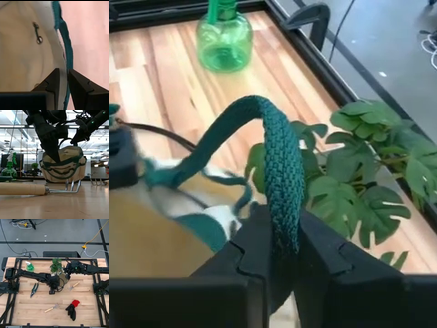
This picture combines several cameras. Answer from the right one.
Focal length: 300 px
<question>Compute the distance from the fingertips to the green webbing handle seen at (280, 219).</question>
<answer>2.3 cm.</answer>
